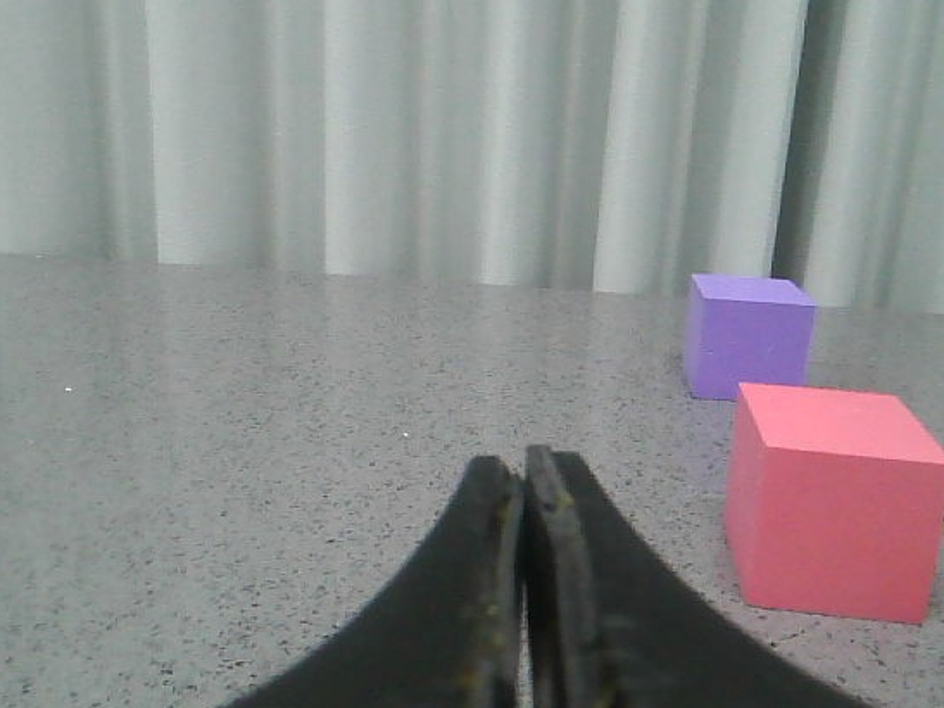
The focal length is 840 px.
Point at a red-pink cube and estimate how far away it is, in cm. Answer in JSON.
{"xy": [839, 480], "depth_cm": 27.9}
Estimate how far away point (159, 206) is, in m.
0.712
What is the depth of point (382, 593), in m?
0.082
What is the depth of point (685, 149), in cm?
71.2
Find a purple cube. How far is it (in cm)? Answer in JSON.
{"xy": [748, 328], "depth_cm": 47.1}
